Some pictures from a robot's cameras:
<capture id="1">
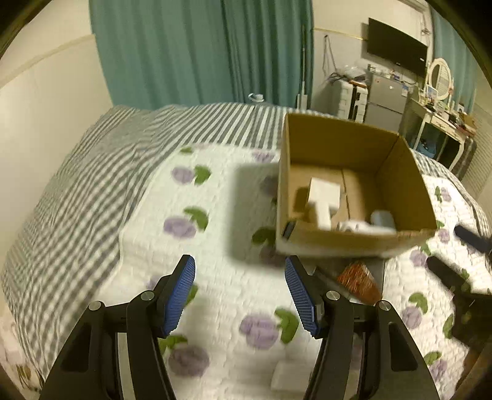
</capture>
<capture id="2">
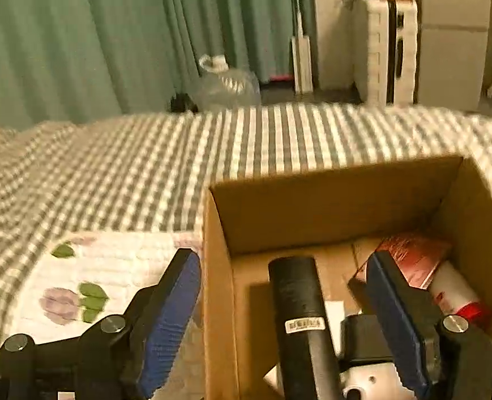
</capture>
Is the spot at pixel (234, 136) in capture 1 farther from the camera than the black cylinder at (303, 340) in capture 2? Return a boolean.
true
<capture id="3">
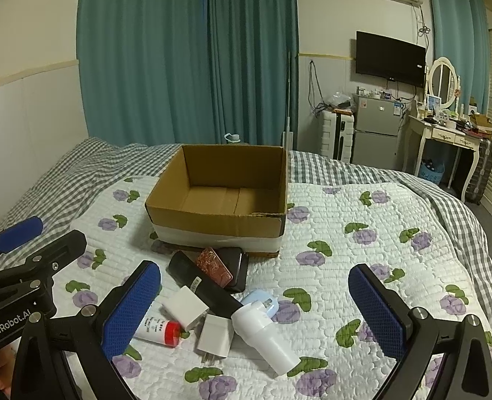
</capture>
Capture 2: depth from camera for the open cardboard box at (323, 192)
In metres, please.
0.272 m
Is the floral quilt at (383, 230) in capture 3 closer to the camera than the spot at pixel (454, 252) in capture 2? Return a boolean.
false
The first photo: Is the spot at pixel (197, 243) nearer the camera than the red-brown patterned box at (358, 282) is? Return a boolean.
false
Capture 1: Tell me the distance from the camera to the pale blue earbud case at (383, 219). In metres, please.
0.246 m
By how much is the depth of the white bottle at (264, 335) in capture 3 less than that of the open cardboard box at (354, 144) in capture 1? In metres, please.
0.045 m
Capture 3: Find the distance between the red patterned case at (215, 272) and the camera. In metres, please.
0.324 m
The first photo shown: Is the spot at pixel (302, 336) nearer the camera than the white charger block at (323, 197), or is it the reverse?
the spot at pixel (302, 336)
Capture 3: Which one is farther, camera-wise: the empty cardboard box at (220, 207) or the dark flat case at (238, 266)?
the empty cardboard box
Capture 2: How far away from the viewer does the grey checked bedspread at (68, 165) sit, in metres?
0.477 m
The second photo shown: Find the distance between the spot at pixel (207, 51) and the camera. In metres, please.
2.110 m
